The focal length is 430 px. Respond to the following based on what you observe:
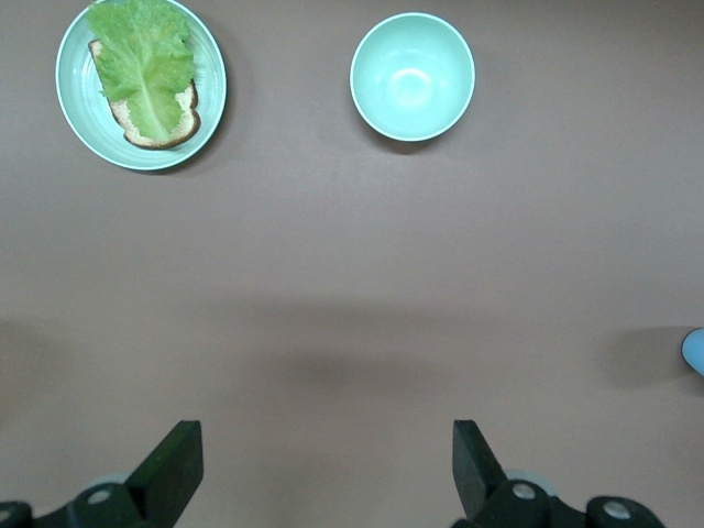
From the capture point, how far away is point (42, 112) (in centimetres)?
52.6

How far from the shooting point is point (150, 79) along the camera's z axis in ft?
1.589

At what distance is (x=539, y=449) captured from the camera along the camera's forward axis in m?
0.574

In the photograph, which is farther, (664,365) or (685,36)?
(664,365)

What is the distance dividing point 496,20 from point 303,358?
480 mm

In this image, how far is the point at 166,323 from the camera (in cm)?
56.0

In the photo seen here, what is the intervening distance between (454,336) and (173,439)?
0.462m

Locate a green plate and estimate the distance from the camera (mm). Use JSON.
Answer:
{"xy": [77, 122], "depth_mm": 505}

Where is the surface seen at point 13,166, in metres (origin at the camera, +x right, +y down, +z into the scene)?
(-0.433, -0.130, 0.536)

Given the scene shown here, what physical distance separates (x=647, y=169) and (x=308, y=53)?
0.439 metres

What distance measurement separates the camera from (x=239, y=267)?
0.548m

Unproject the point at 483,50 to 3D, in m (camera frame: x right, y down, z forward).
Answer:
(0.153, -0.262, 0.507)

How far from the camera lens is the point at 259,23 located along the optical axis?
1.664 feet

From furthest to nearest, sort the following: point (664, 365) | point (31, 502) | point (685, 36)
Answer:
point (31, 502) → point (664, 365) → point (685, 36)

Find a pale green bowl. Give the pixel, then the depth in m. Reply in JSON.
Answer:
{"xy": [413, 75], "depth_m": 0.500}

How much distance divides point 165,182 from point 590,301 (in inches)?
22.13

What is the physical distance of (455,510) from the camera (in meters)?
0.588

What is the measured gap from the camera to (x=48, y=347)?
1.860 ft

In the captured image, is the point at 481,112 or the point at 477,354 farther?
the point at 477,354
